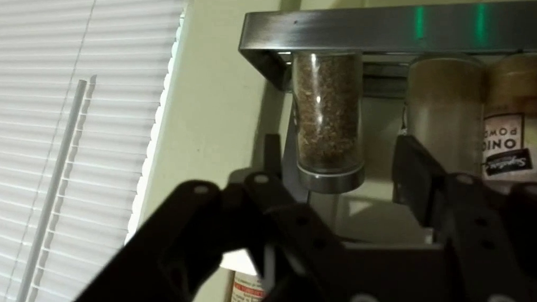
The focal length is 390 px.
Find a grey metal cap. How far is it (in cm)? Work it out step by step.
Pixel: (331, 180)
Endpoints: (299, 179), (364, 179)
Apparent size = 364 - 299 = 65 px
Real size: about 4.2 cm
Depth = focal length * real size / apparent size = 390 * 4.2 / 65 = 25.2 cm
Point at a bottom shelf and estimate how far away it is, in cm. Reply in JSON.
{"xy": [347, 28], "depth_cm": 21.6}
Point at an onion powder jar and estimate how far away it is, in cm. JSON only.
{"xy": [519, 136], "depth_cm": 20.4}
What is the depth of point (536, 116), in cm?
20.2
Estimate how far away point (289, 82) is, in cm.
30.0
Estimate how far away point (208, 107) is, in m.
0.316
